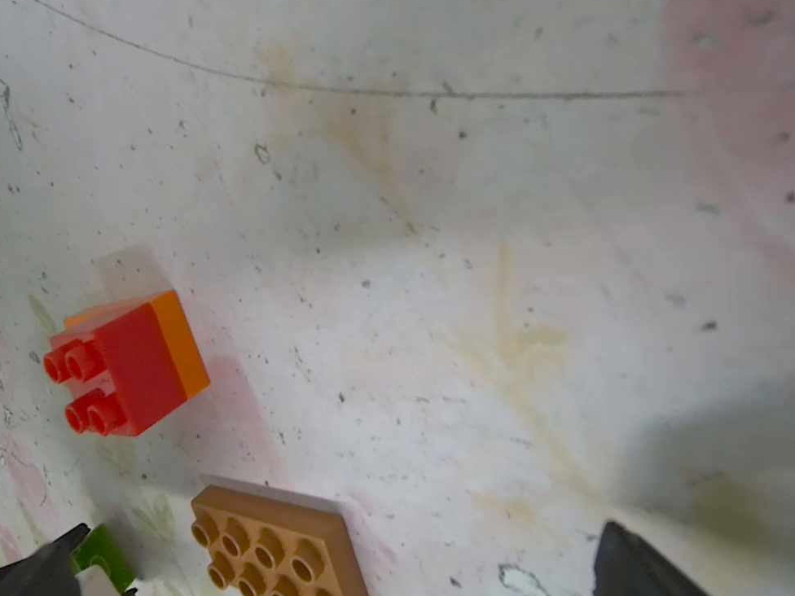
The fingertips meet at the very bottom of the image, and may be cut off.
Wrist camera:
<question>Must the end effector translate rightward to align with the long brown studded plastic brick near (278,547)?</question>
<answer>No</answer>
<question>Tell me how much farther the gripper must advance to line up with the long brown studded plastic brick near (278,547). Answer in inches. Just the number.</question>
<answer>1.9</answer>
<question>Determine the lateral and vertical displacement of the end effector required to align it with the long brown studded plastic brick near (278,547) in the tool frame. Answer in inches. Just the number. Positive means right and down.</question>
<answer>[-0.7, 2.4]</answer>
